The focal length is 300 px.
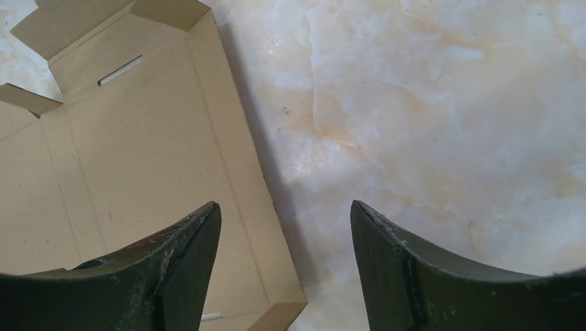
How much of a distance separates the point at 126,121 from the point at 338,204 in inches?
6.88

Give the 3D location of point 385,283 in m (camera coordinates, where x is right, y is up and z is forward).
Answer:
(0.030, -0.038, 0.097)

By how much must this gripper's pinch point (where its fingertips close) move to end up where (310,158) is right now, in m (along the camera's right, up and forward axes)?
(0.015, 0.026, 0.038)

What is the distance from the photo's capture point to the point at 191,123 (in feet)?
0.696

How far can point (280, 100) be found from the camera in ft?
0.625

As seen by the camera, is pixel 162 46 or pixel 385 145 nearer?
pixel 385 145

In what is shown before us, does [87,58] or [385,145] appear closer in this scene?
[385,145]

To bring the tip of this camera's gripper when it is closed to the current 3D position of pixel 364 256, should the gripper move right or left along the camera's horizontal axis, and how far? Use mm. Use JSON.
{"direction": "right", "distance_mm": 34}

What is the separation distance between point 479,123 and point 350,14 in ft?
0.312

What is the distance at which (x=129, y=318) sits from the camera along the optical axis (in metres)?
0.065

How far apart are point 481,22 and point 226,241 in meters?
0.201

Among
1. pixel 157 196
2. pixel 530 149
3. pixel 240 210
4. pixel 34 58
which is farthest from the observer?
pixel 34 58

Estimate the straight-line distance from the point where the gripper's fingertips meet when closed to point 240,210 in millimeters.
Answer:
64

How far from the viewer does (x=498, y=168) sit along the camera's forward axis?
15.6 cm

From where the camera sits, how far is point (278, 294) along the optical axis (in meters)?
0.198

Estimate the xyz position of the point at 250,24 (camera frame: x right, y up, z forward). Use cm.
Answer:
(-2.8, 9.4, 19.4)

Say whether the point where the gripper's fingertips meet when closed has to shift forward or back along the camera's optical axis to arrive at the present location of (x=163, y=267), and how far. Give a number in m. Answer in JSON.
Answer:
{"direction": "back", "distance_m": 0.067}

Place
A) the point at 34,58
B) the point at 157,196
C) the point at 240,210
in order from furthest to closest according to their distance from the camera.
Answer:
1. the point at 34,58
2. the point at 157,196
3. the point at 240,210

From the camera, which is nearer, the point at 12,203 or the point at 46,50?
the point at 46,50

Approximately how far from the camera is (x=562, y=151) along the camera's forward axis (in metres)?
0.147

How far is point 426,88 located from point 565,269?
115 mm

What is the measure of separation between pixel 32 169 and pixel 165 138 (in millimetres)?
150

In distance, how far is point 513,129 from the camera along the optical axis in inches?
6.01

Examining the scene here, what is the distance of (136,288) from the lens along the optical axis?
0.068 m

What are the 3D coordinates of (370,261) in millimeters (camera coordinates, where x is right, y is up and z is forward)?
(30, -36, 116)

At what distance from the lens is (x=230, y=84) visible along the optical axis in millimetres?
201

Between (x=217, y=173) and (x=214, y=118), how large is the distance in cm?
3.8
